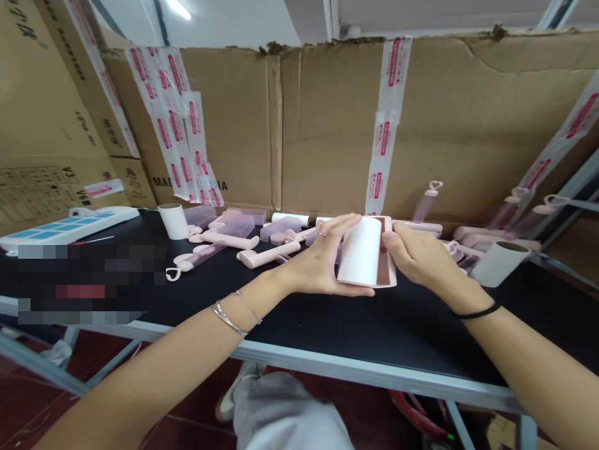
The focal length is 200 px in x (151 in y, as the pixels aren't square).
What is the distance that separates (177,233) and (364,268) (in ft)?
1.319

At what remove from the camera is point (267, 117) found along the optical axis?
0.430m

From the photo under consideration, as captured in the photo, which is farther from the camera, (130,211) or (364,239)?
(130,211)

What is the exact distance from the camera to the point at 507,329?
0.623 ft

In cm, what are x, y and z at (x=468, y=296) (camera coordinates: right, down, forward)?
(17.9, 10.0, 20.8)

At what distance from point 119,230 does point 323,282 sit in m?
0.548

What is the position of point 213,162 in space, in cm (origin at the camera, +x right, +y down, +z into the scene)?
(-22.0, -21.1, 50.9)

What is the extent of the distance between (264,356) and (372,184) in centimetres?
46.4

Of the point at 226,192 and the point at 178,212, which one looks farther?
the point at 226,192

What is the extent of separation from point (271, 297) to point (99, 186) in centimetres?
65.0

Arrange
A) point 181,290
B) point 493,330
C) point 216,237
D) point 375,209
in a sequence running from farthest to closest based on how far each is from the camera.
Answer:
point 375,209 → point 216,237 → point 181,290 → point 493,330

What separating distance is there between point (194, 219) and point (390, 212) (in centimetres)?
53.0

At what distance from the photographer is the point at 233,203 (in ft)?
1.846

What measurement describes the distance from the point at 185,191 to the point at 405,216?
611mm

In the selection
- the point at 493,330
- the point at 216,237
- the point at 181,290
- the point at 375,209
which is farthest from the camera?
the point at 375,209

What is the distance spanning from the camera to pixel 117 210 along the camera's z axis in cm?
53.3

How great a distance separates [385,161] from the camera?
1.465 ft

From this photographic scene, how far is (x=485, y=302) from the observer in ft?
0.678

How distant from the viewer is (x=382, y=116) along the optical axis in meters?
0.397

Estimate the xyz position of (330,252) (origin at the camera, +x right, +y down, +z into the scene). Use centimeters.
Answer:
(3.7, 4.2, 22.8)

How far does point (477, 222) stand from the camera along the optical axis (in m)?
0.495

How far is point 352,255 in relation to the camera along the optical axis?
0.230m

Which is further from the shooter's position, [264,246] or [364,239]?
[264,246]
